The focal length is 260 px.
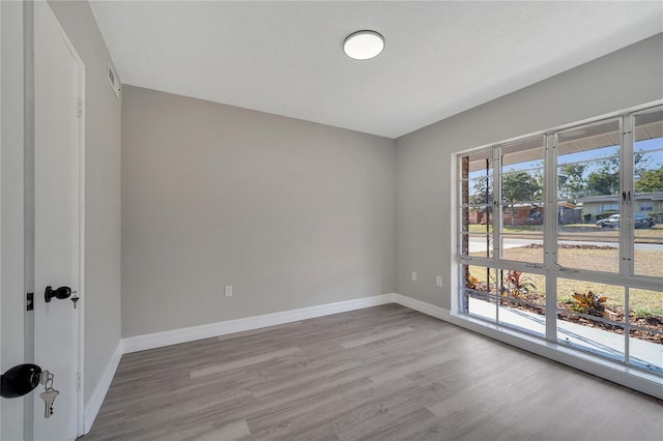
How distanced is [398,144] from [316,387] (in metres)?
3.65

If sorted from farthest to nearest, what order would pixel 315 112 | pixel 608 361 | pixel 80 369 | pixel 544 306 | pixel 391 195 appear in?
1. pixel 391 195
2. pixel 315 112
3. pixel 544 306
4. pixel 608 361
5. pixel 80 369

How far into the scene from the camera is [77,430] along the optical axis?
1.53m

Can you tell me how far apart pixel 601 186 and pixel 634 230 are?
43 cm

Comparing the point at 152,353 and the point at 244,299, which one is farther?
the point at 244,299

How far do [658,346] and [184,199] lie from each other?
4.39 meters

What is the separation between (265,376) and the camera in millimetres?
2240

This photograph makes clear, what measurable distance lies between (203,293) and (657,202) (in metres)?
4.17

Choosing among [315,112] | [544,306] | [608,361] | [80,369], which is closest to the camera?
[80,369]

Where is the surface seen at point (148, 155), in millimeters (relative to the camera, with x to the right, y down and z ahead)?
(-1875, -664, 2701)

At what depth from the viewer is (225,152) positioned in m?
3.06

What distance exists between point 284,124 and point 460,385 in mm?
3330

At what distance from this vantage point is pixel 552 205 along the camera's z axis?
264 centimetres

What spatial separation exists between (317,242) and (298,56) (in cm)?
225

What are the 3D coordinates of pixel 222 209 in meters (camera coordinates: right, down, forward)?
(-1.26, -0.13, 3.04)

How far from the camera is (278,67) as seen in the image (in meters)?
2.38

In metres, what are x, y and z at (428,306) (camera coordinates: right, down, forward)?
(1.38, 1.23, 3.76)

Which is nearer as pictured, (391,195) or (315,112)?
(315,112)

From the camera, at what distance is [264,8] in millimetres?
1737

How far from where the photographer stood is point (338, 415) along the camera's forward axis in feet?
5.89

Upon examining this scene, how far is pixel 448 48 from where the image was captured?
2.12 metres

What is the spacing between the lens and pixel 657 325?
6.77 ft
